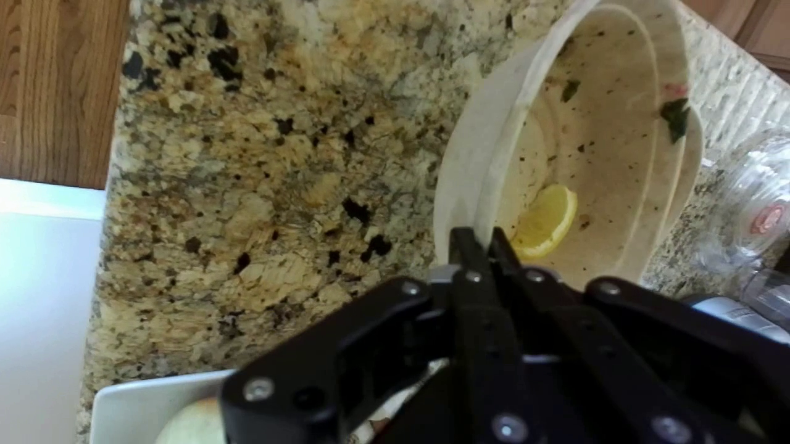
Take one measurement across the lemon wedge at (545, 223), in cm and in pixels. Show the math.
Real span ≈ 2.8 cm
Edge pixels: (527, 210), (563, 237)
Span in pixels = √((563 - 527)² + (237 - 210)²) = 45 px
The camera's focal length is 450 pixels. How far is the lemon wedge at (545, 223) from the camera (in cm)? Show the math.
Distance = focal length · real span / span in pixels = 450 · 2.8 / 45 = 28.0 cm
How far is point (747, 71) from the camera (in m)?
0.509
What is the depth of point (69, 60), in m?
0.947
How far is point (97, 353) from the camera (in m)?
0.297
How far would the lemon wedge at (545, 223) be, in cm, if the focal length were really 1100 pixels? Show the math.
Distance = focal length · real span / span in pixels = 1100 · 2.8 / 45 = 68.4 cm
